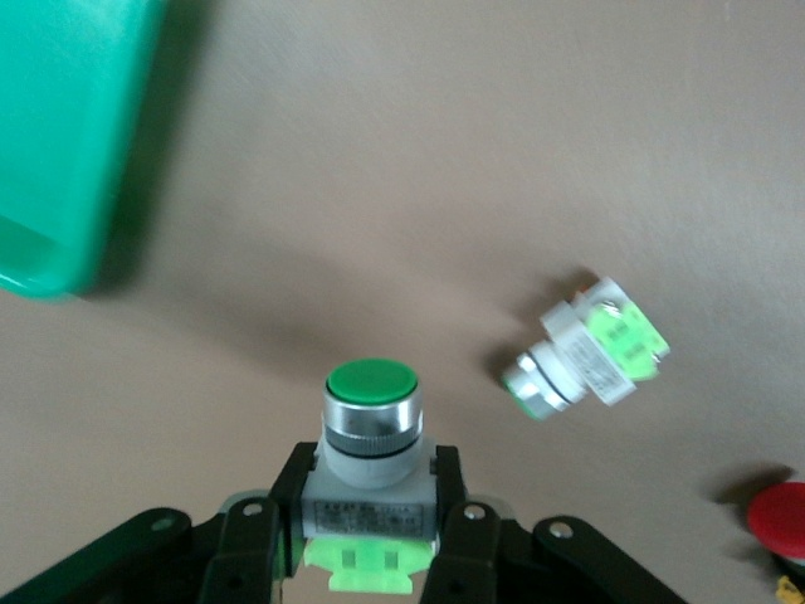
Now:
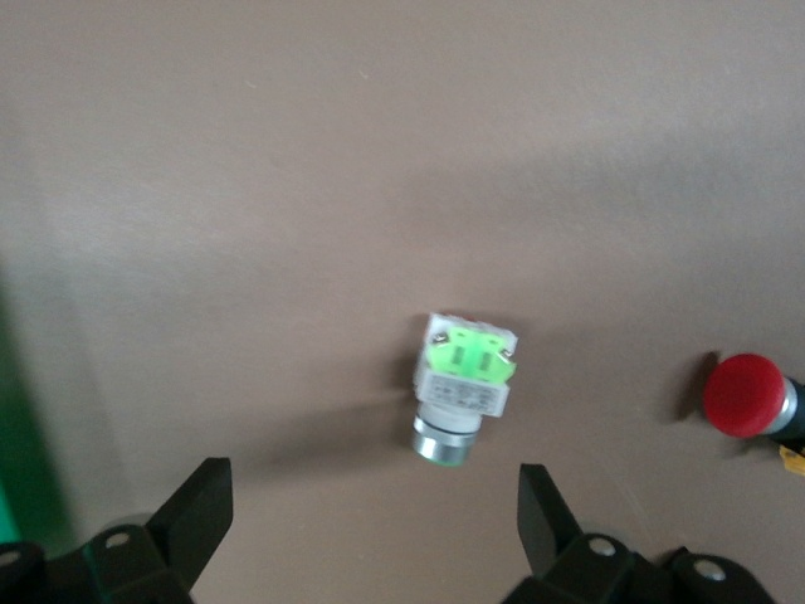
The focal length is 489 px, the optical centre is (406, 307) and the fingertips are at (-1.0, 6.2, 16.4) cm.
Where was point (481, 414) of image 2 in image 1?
[591, 392]
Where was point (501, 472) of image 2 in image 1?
[552, 447]
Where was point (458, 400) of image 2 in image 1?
[586, 367]
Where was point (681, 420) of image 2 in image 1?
[716, 503]
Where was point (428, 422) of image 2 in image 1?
[540, 366]
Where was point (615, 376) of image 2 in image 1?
[699, 434]
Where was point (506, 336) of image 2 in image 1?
[665, 343]
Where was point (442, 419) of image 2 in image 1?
[556, 372]
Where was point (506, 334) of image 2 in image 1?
[664, 340]
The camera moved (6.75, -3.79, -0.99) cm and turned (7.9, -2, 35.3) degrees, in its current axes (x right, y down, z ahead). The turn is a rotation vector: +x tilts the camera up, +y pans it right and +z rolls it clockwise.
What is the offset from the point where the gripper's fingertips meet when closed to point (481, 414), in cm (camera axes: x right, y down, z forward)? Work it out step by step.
In image 1: (591, 392)
Lens distortion: small
Corrected for the turn = (591, 392) rotated by (-7.9, 2, -35.3) degrees = (649, 327)
Disparity in x = 649 - 481 = 168 px
Pixels from centre = 649 - 406 = 243 px
Depth = (focal length * move right - pixels from centre * move ahead) / disparity = (489 * 6.75 - 243 * (-0.99)) / 168 = (3300.75 - (-240.57)) / 168 = 3541.32 / 168 = 21.1 cm
Right of the camera = (x - centre x) * depth / focal length = (481 - 406) * 21.1 / 489 = 3.2 cm
Down from the camera = (y - centre y) * depth / focal length = (414 - 307) * 21.1 / 489 = 4.6 cm
Offset = (right, down, depth) - fingertips = (3.2, 4.6, 21.1) - (-1.0, 6.2, 16.4) = (4.2, -1.6, 4.7) cm
Between the fingers? no
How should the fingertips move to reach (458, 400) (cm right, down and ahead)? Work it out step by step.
In image 1: (586, 367)
Lens distortion: small
Corrected for the turn = (586, 367) rotated by (-7.9, 2, -35.3) degrees = (629, 309)
Disparity in x = 629 - 458 = 171 px
Pixels from centre = 629 - 406 = 223 px
Depth = (focal length * move right - pixels from centre * move ahead) / disparity = (489 * 6.75 - 223 * (-0.99)) / 171 = (3300.75 - (-220.77)) / 171 = 3521.52 / 171 = 20.6 cm
Right of the camera = (x - centre x) * depth / focal length = (458 - 406) * 20.6 / 489 = 2.2 cm
Down from the camera = (y - centre y) * depth / focal length = (400 - 307) * 20.6 / 489 = 3.9 cm
Offset = (right, down, depth) - fingertips = (2.2, 3.9, 20.6) - (-1.0, 6.2, 16.4) = (3.2, -2.3, 4.2) cm
Between the fingers? no
